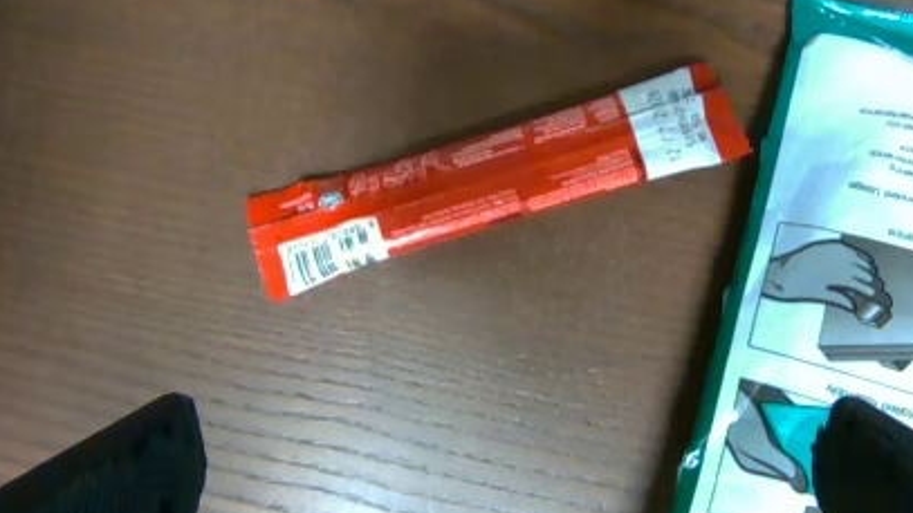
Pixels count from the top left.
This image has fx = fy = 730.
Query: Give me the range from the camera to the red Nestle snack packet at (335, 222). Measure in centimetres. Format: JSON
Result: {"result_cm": 22.9}
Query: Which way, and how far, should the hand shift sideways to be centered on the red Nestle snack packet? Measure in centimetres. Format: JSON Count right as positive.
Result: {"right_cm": -5.2}
